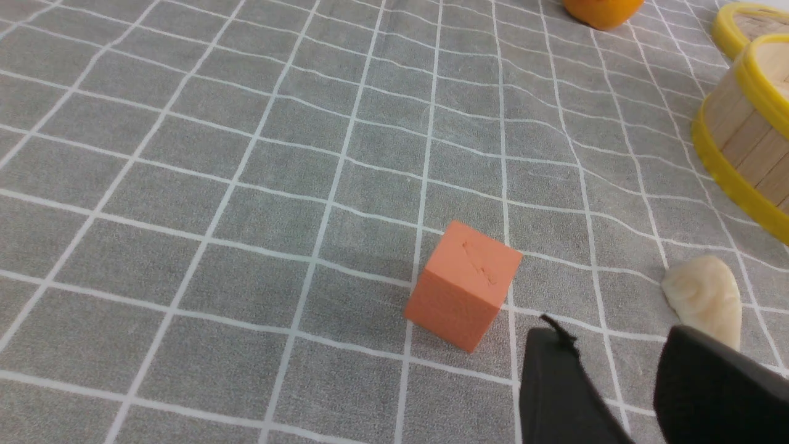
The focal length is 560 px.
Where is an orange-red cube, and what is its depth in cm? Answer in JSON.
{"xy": [458, 295], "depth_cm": 22.2}
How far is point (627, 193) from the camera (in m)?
0.354
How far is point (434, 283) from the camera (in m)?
0.224
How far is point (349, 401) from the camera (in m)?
0.211
